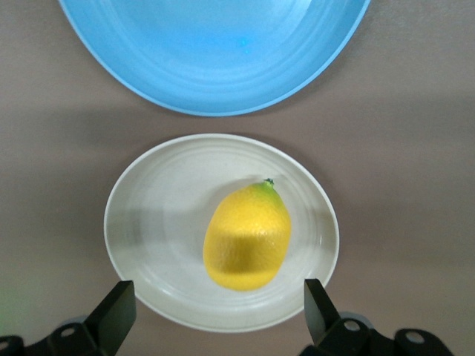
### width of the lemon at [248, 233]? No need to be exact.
I'd estimate 60 mm.

